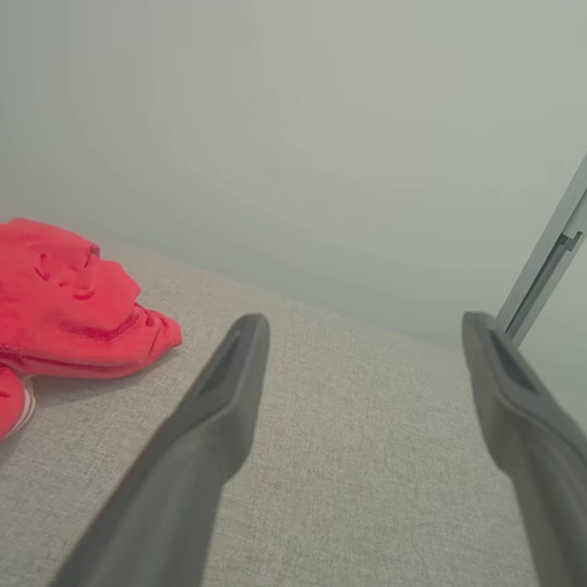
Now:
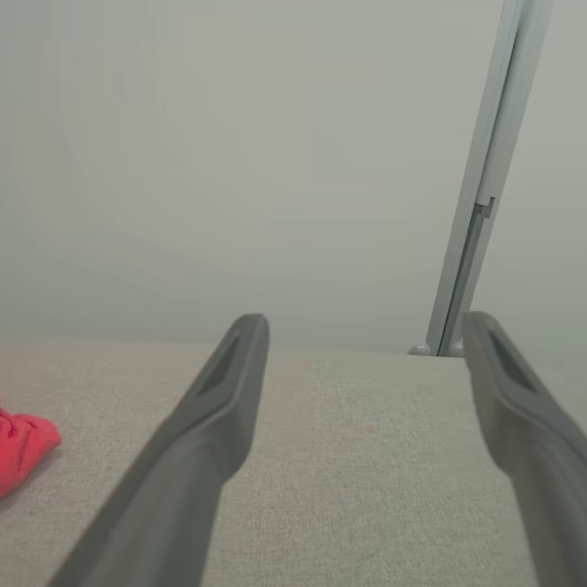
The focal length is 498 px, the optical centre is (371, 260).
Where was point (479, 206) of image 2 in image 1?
[564, 237]
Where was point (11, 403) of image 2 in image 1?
[141, 300]
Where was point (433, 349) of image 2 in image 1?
hidden
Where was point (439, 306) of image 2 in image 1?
[497, 322]
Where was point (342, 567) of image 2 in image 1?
[406, 517]
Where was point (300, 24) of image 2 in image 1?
[443, 24]
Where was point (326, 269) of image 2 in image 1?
[402, 259]
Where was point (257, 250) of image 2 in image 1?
[345, 225]
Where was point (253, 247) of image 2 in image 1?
[342, 221]
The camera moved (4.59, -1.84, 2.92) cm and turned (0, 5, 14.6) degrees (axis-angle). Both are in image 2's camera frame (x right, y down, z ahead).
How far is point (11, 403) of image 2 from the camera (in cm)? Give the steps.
Match in image 1: (141, 300)
Lens distortion: too large to triangulate
Estimated depth ≈ 33.3 cm
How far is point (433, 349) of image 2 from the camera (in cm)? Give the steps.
Match in image 1: hidden, so can't triangulate
Estimated depth ≈ 84.2 cm
